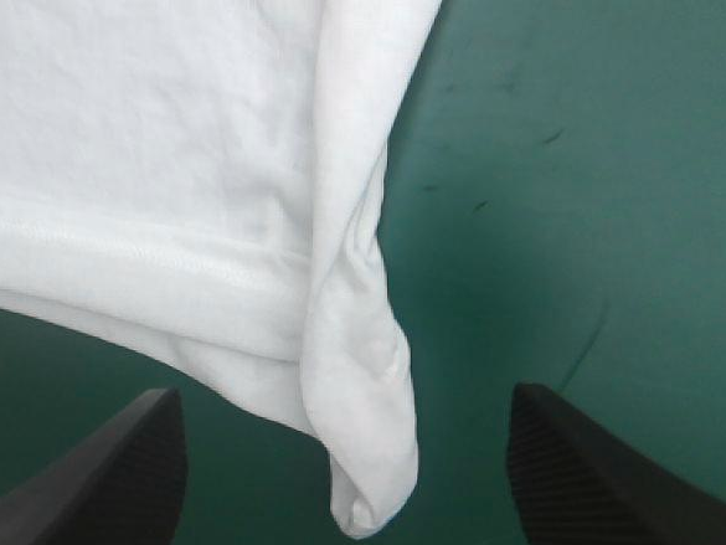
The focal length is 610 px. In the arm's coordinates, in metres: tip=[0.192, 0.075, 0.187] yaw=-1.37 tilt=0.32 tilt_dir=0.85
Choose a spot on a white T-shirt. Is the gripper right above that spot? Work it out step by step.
White T-shirt: pixel (161, 168)
Going straight down, the gripper lands at: (390, 332)
Gap right in the image ≈ -0.090 m
Gap up in the image ≈ 0.057 m
Image right, in the arm's axes = (cos(yaw), sin(yaw)) = (cos(-1.37), sin(-1.37)) = (0.199, -0.980)
Image up, in the arm's axes = (-sin(yaw), cos(yaw)) = (0.980, 0.199)
Move = gap right × image right + gap up × image up = -0.090 × (0.199, -0.980) + 0.057 × (0.980, 0.199) = (0.038, 0.100) m
New position = tip + move = (0.192, 0.075) + (0.038, 0.100) = (0.230, 0.175) m
Distance to move = √(0.038² + 0.100²) = 0.107 m
Lined up (within 0.02 m)? 0.107 ≥ 0.02, so no
